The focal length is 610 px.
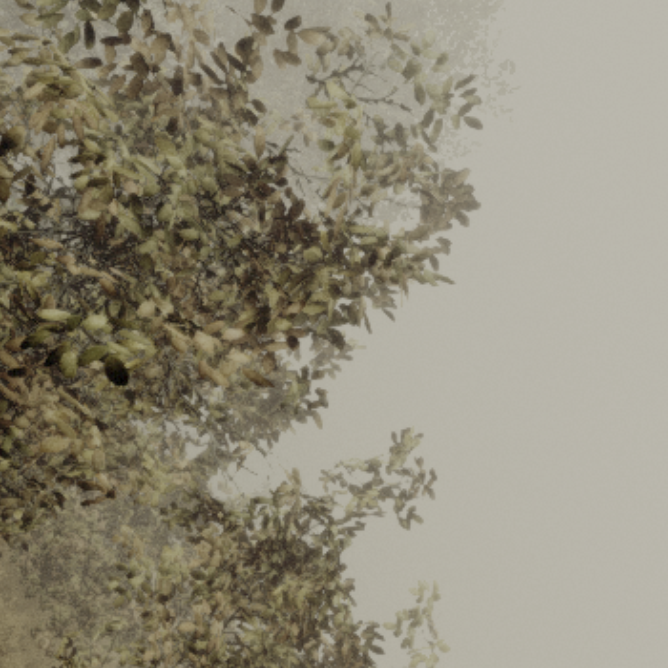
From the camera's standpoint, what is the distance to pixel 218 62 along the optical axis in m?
4.45

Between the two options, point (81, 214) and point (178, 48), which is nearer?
point (81, 214)

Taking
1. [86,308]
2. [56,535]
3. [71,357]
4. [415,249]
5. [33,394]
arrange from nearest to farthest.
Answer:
[71,357], [86,308], [415,249], [33,394], [56,535]

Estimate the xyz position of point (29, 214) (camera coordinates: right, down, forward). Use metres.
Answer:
(-2.38, -0.91, 4.63)

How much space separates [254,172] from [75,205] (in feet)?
6.97

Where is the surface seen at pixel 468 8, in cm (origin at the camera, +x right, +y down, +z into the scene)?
(295, -755, 1690)

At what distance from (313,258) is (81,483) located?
1925mm

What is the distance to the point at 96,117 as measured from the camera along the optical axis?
352 cm

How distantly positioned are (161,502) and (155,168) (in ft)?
27.8

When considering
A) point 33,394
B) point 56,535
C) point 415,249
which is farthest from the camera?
point 56,535

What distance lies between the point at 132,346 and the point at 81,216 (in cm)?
199

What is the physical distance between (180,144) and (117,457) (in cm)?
387

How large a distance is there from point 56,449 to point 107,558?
7.43m

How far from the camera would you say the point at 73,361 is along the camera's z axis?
238 centimetres

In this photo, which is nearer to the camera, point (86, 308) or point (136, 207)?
point (136, 207)

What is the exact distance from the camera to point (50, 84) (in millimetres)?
3462

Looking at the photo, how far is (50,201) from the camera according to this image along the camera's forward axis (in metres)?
4.54

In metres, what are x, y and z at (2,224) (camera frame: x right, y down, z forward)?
(-2.63, -0.85, 4.66)

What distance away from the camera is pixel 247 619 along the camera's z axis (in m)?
4.62

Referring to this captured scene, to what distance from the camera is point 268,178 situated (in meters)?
3.91

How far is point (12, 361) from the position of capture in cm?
339

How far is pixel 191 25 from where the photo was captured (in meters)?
4.51
